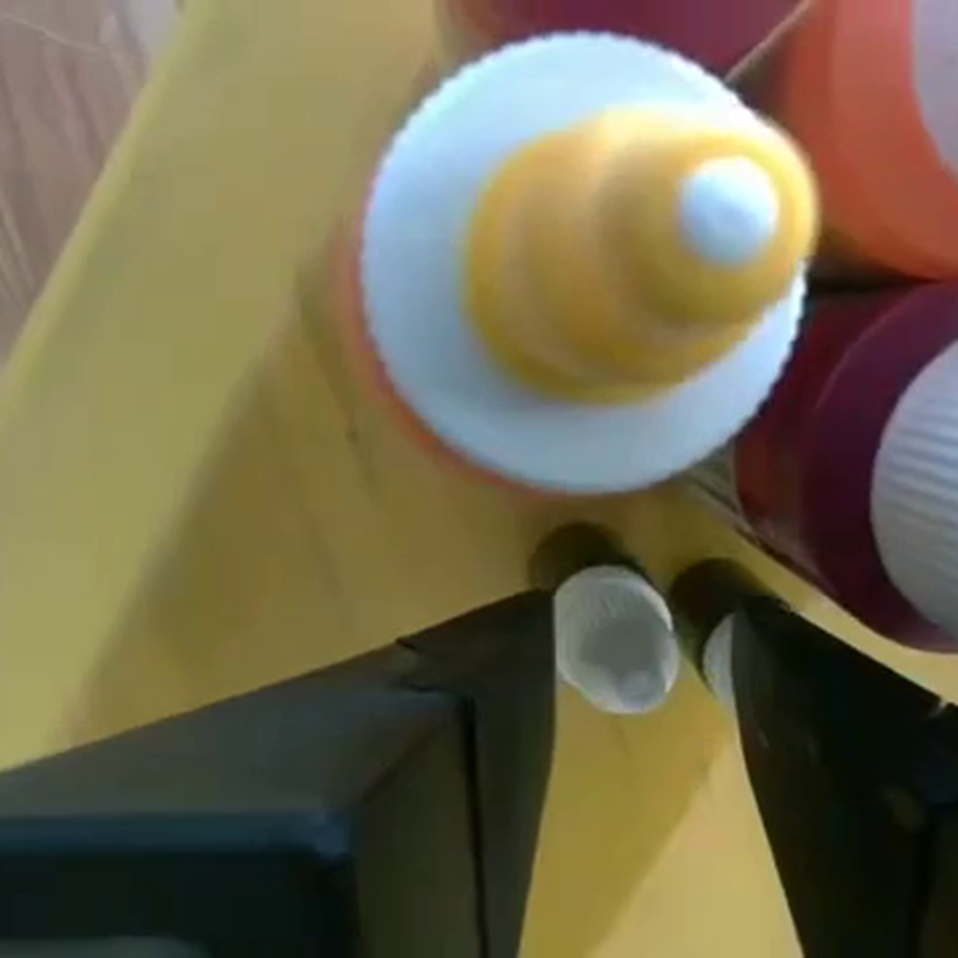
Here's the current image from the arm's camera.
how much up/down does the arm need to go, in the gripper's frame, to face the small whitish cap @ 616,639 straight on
0.3 in down
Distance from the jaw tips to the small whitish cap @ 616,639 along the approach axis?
Approximately 0.4 in
